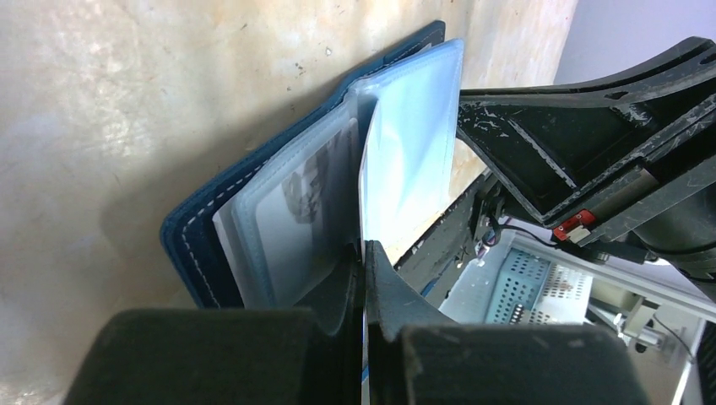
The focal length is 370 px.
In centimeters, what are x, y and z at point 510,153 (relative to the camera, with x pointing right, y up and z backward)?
(7.7, 2.6, -19.1)

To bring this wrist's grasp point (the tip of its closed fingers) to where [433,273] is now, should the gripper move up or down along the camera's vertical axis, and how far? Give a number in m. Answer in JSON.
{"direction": "down", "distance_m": 0.042}

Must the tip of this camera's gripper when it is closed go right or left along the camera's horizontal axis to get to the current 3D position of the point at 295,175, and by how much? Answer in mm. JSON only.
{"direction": "left", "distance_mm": 19}

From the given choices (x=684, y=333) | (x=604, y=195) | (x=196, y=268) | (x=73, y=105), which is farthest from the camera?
(x=684, y=333)

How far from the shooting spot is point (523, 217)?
419mm

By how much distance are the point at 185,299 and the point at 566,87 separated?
195mm

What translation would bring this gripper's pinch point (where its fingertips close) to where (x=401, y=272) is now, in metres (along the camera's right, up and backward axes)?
(0.025, -0.029, -0.099)

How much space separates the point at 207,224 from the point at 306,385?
62 mm

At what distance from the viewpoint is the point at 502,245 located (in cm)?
68.6

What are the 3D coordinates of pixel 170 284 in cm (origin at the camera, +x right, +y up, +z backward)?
(-5.1, -2.2, -9.5)

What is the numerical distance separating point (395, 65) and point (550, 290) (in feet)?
2.366

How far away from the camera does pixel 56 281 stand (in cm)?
7.2

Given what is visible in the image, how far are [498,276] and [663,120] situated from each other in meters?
0.650

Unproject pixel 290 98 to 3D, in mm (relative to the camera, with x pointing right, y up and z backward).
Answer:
(-22, 31, -110)

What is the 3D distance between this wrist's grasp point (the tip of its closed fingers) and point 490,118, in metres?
0.099

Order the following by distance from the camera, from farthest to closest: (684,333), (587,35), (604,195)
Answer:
1. (684,333)
2. (587,35)
3. (604,195)

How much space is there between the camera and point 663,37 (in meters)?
0.527

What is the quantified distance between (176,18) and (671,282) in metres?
0.913

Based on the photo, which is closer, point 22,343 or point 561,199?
point 22,343

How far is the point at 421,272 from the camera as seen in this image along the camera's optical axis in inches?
11.19

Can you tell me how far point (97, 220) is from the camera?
0.245ft

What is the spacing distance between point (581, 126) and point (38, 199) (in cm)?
19.4

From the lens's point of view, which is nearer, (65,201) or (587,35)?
(65,201)

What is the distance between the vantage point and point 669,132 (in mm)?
150

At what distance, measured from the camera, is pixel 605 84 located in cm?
17.4

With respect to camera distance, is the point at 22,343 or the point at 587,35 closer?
the point at 22,343

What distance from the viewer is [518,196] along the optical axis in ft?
0.635
